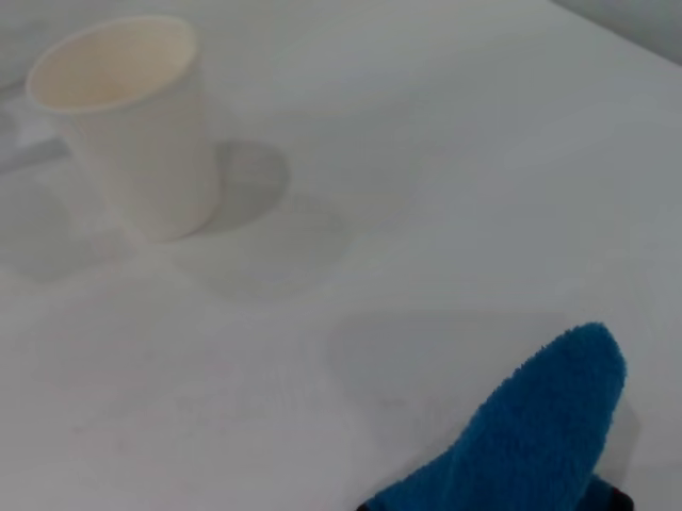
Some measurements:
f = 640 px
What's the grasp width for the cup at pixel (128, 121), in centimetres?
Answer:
6.0 centimetres
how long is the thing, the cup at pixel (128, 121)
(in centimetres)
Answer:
9.3 centimetres
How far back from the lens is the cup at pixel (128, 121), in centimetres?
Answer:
26.1 centimetres
